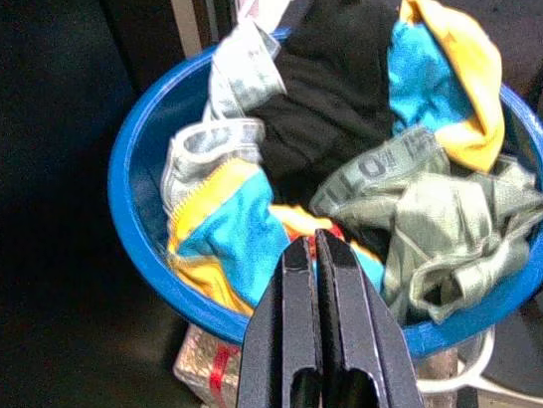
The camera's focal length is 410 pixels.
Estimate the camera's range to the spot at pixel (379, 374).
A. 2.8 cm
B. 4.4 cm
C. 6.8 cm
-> C
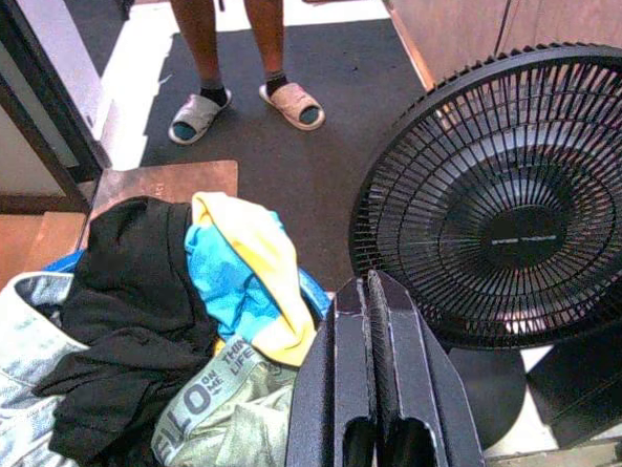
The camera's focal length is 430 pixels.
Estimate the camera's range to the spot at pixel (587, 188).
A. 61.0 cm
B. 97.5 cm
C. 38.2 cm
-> C
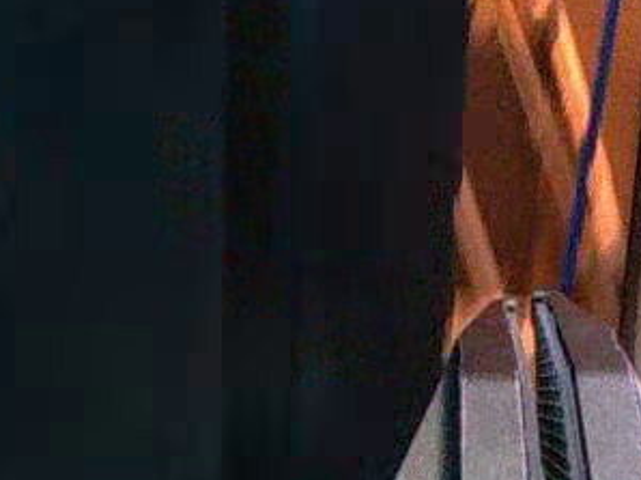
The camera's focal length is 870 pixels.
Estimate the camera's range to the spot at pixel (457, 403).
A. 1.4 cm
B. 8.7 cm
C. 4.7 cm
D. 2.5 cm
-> B
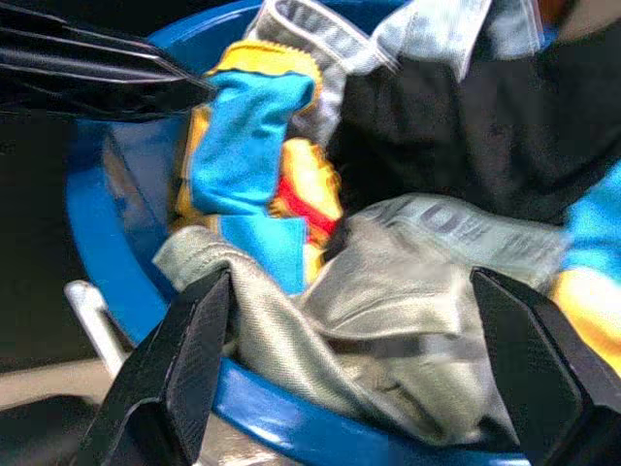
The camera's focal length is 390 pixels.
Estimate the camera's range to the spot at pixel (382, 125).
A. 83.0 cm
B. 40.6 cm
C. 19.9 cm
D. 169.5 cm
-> C
